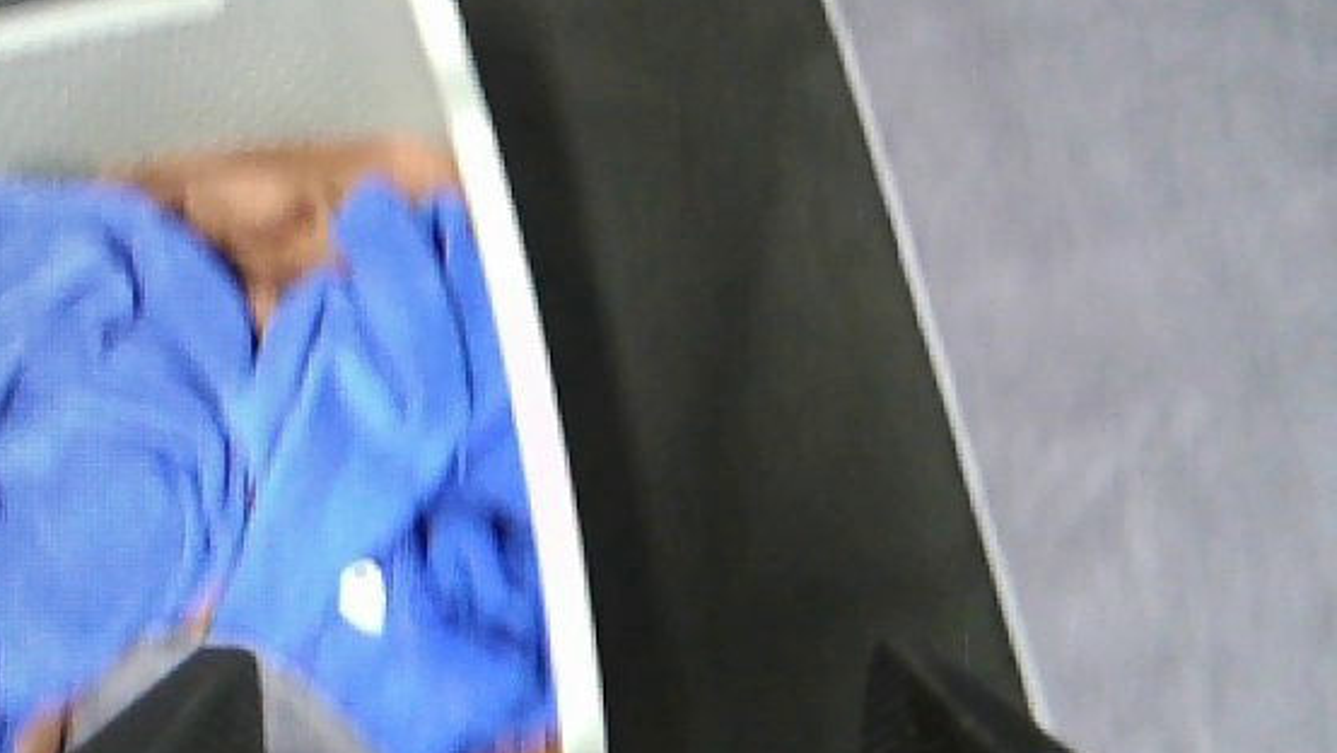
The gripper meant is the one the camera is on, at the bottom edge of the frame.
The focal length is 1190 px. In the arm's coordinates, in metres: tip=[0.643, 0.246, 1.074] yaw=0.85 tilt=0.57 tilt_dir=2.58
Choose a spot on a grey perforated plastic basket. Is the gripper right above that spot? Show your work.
Grey perforated plastic basket: pixel (121, 25)
Going straight down, the gripper lands at: (634, 680)
Gap right in the image ≈ -0.166 m
Gap up in the image ≈ 0.213 m
Image right, in the arm's axes = (cos(yaw), sin(yaw)) = (cos(0.85), sin(0.85)) = (0.660, 0.751)
Image up, in the arm's axes = (-sin(yaw), cos(yaw)) = (-0.751, 0.660)
Move = gap right × image right + gap up × image up = -0.166 × (0.660, 0.751) + 0.213 × (-0.751, 0.660) = (-0.270, 0.016) m
Target = tip + move = (0.643, 0.246) + (-0.270, 0.016) = (0.373, 0.262) m
Distance to move = √((-0.270)² + 0.016²) = 0.270 m
Lined up (within 0.02 m)? 0.270 ≥ 0.02, so no
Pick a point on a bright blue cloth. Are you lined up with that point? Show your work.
Bright blue cloth: pixel (51, 447)
Going straight down, the gripper lands at: (634, 680)
Gap right in the image ≈ -0.199 m
Gap up in the image ≈ 0.078 m
Image right, in the arm's axes = (cos(yaw), sin(yaw)) = (cos(0.85), sin(0.85)) = (0.660, 0.751)
Image up, in the arm's axes = (-sin(yaw), cos(yaw)) = (-0.751, 0.660)
Move = gap right × image right + gap up × image up = -0.199 × (0.660, 0.751) + 0.078 × (-0.751, 0.660) = (-0.190, -0.098) m
Target = tip + move = (0.643, 0.246) + (-0.190, -0.098) = (0.453, 0.148) m
Distance to move = √((-0.190)² + (-0.098)²) = 0.214 m
Lined up (within 0.02 m)? 0.214 ≥ 0.02, so no
